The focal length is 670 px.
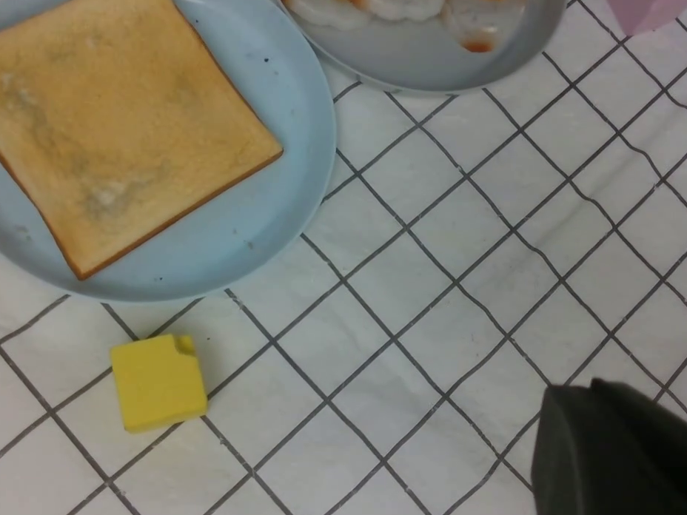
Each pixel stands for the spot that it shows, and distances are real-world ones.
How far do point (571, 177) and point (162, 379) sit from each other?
25.6 centimetres

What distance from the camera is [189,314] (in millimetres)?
326

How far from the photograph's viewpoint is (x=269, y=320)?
0.33 m

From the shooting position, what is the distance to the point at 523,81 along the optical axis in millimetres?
404

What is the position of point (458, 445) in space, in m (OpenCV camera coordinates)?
(0.058, 0.095, 0.337)

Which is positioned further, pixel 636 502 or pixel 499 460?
pixel 499 460

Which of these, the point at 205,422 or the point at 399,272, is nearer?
the point at 205,422

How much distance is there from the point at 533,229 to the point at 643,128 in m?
0.10

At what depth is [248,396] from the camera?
0.32 m

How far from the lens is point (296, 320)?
0.34 meters

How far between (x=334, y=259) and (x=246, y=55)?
123mm

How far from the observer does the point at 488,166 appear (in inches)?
15.12

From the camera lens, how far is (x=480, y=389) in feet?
1.14

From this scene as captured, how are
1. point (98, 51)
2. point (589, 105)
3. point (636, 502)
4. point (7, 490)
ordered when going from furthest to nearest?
point (589, 105), point (98, 51), point (7, 490), point (636, 502)

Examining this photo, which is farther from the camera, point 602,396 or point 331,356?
point 331,356

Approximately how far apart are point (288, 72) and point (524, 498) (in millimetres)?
255

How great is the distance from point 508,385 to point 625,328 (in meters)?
0.08

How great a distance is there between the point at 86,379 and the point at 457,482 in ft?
0.61

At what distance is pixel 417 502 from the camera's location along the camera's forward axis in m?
0.32

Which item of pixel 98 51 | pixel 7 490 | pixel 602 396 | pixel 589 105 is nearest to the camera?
pixel 602 396

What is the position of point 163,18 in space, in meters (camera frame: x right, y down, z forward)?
(-0.090, -0.120, 0.336)

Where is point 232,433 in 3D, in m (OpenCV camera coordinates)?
(-0.053, 0.084, 0.316)

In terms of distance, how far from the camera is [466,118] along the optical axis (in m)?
0.39
